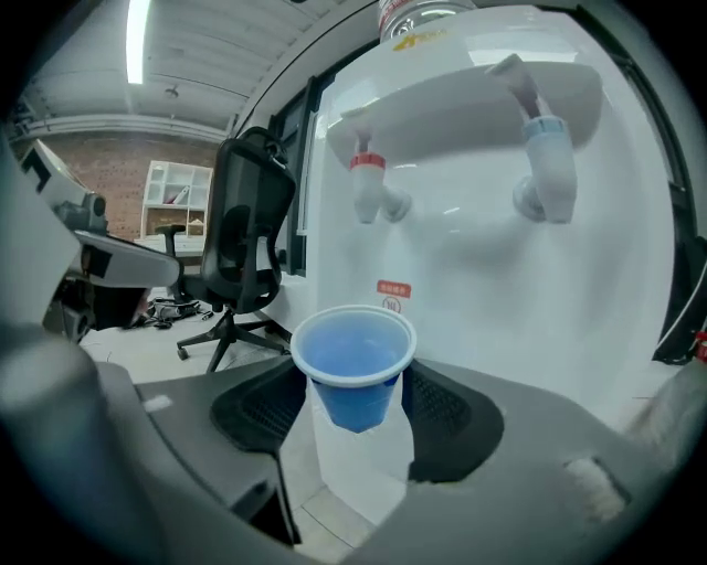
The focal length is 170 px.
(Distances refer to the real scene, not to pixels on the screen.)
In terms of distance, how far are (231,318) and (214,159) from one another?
749 mm

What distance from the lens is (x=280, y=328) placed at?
40.12 inches

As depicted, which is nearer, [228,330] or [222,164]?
[222,164]

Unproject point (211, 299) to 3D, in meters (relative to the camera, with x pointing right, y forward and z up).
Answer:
(-0.544, 0.527, -0.083)

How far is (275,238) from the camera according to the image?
83.0cm

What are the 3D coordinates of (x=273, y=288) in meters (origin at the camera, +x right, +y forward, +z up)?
(-0.381, 0.752, -0.050)

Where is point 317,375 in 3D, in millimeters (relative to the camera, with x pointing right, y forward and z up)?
(-15, 63, -41)

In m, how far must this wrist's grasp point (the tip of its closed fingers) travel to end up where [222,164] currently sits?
0.698

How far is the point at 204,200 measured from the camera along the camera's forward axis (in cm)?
186.9

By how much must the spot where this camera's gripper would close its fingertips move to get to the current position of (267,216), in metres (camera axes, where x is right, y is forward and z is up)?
(-0.408, 0.630, 0.352)

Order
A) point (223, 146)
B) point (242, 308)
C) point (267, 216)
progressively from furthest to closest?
point (267, 216) > point (242, 308) > point (223, 146)

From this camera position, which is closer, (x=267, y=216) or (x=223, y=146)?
(x=223, y=146)

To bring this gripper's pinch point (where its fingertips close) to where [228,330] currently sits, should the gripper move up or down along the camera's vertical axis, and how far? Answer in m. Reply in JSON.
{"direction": "down", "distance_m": 0.223}

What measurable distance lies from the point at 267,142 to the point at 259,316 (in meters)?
1.127

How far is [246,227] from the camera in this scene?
0.633 metres

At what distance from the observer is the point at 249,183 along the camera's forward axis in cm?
56.0

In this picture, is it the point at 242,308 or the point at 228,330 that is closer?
the point at 242,308

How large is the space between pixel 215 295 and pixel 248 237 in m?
0.268

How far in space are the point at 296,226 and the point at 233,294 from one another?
3.053 ft

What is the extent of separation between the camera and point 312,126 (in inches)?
47.07

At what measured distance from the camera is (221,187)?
0.452 meters

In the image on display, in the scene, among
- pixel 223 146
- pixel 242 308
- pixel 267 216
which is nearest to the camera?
pixel 223 146

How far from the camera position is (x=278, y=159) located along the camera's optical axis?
60.6 centimetres

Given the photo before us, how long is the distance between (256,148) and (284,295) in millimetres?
752

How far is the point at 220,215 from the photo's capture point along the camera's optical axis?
0.491 metres

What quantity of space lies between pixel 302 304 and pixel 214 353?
0.500 metres
